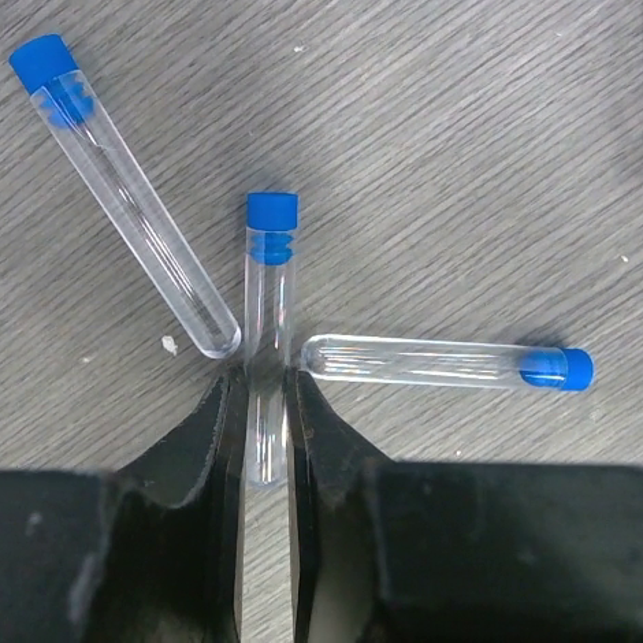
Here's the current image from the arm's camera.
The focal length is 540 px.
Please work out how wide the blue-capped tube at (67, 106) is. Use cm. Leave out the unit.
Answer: 1.3
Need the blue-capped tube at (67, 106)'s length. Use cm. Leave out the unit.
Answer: 8.7
